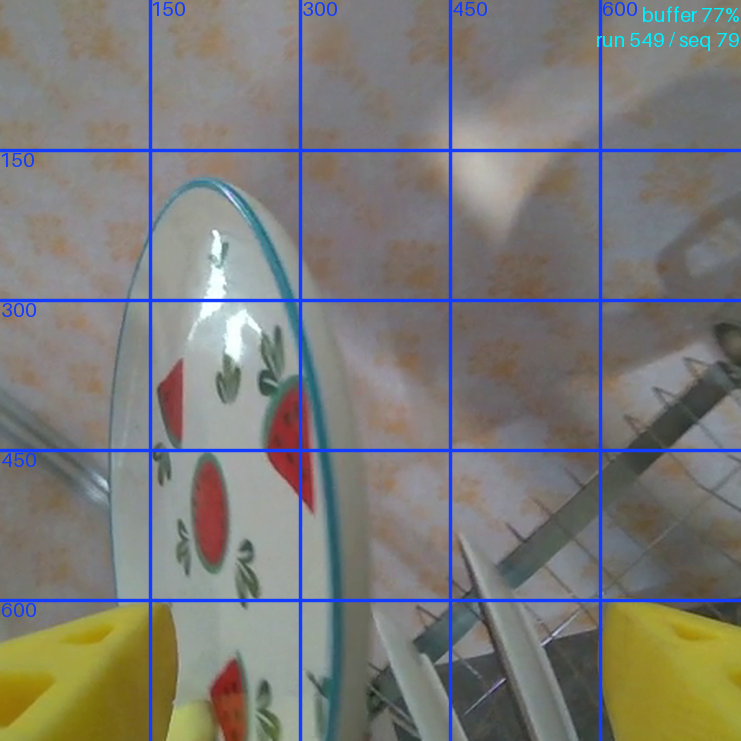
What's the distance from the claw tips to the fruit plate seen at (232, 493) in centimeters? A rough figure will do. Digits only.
12
